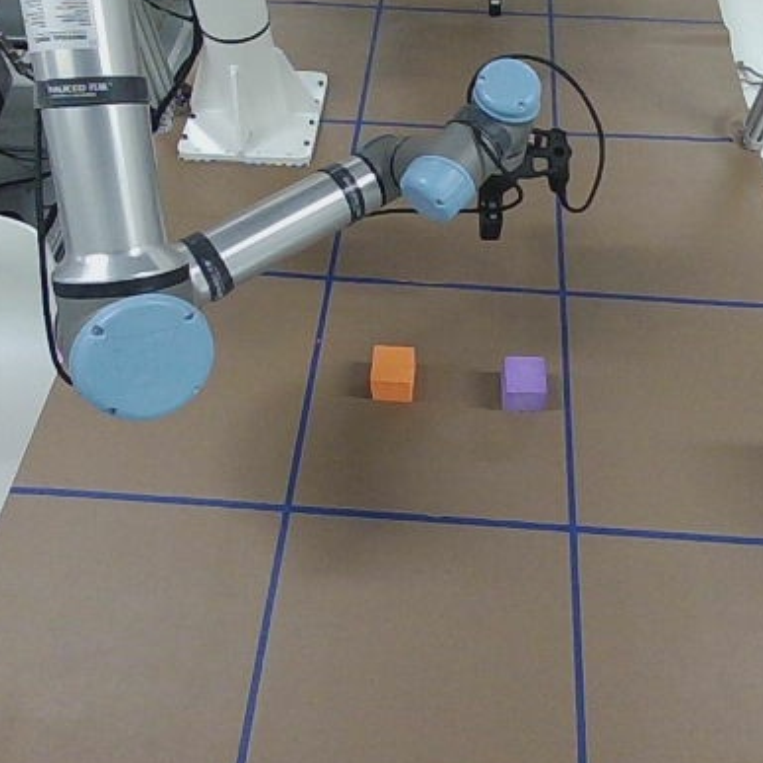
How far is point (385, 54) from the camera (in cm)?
160.8
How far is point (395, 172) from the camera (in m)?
0.876
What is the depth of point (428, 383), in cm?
113.2
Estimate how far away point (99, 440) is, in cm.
107.5
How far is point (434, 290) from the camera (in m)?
1.236
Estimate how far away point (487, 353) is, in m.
1.161
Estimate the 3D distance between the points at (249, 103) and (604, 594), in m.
1.037
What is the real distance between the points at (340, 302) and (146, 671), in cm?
59.3
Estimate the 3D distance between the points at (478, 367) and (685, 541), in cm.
38.4
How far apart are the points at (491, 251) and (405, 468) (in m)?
0.428
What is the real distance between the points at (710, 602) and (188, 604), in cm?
67.9
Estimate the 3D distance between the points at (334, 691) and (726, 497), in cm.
59.0
